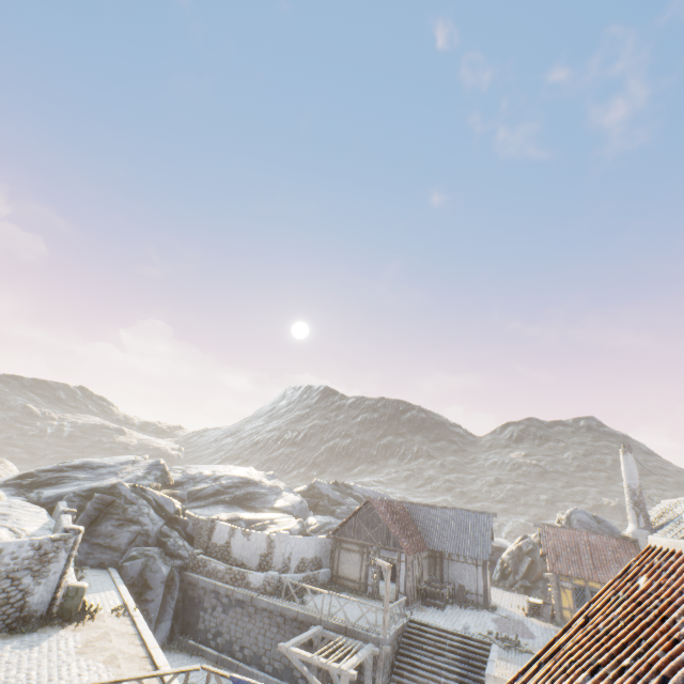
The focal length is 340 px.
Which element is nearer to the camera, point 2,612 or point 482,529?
point 2,612

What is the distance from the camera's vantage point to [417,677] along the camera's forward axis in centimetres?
1662

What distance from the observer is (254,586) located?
2025 cm

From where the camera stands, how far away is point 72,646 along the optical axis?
468 inches

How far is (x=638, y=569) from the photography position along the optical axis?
5.90m

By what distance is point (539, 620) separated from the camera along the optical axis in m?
22.6

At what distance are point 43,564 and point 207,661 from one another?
1121 centimetres

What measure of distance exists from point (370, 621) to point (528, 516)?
67.0 meters

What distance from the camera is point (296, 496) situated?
127 feet

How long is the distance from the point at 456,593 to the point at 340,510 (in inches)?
735

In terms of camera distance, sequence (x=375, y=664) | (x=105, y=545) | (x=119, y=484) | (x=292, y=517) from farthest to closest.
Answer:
(x=292, y=517)
(x=119, y=484)
(x=105, y=545)
(x=375, y=664)

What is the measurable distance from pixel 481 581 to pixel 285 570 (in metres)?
14.2

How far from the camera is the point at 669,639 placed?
13.8ft

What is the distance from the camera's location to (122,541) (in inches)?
853

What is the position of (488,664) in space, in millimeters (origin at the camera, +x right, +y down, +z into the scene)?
(6489, 14229, 15102)

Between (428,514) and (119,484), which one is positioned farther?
(428,514)

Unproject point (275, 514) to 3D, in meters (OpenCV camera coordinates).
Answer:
(-6.37, 16.47, 32.62)

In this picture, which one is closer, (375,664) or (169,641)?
(375,664)

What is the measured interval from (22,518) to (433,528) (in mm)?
26847

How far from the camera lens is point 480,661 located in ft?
55.5

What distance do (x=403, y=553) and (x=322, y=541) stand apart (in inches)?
229

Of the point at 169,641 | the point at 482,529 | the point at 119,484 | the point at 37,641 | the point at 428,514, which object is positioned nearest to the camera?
the point at 37,641

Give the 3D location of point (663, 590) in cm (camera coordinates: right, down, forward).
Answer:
(468, 362, 499)
